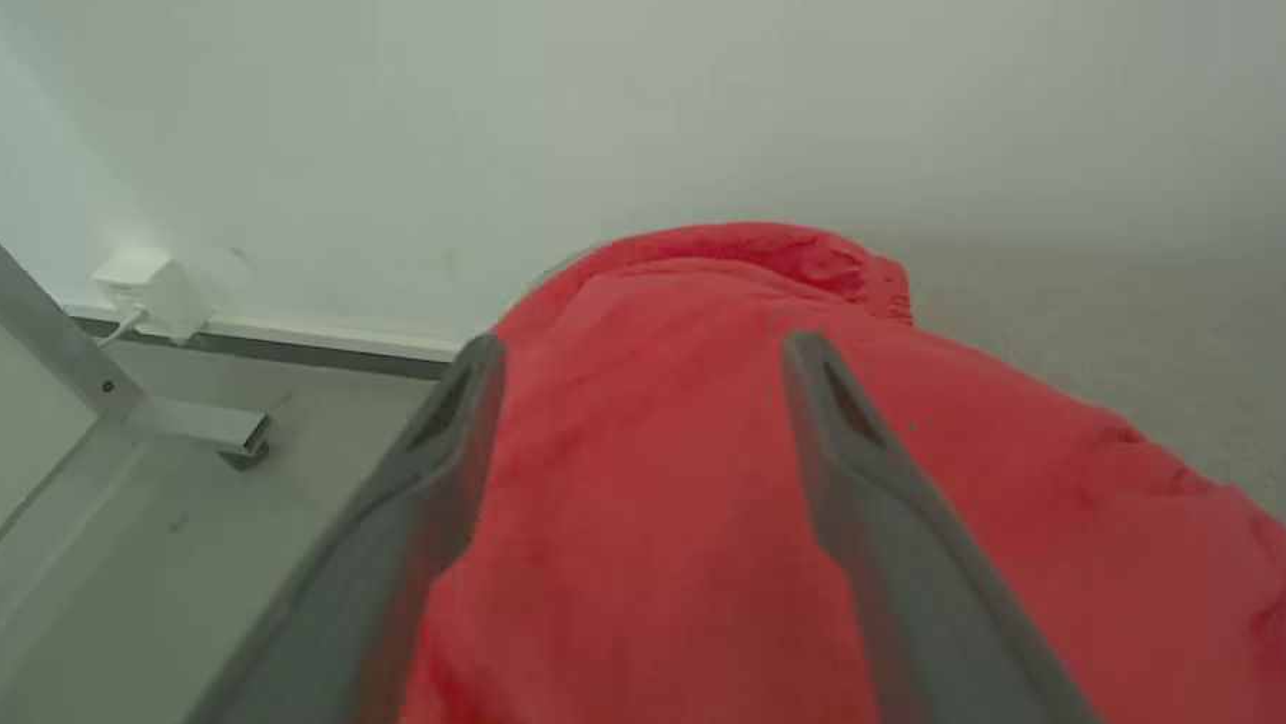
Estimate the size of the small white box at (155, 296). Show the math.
Physical size ≈ 11.5 cm
Opposite edges: (121, 252), (187, 338)
Apparent size = sqrt((187 - 121)^2 + (338 - 252)^2) = 108 px
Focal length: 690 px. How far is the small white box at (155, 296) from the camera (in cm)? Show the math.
Depth = focal length * physical size / apparent size = 690 * 11.5 / 108 = 73.5 cm
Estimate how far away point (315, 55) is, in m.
0.508
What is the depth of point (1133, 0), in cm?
36.5
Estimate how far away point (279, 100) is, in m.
0.545
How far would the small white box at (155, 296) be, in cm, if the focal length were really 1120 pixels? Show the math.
Depth = focal length * physical size / apparent size = 1120 * 11.5 / 108 = 119.3 cm
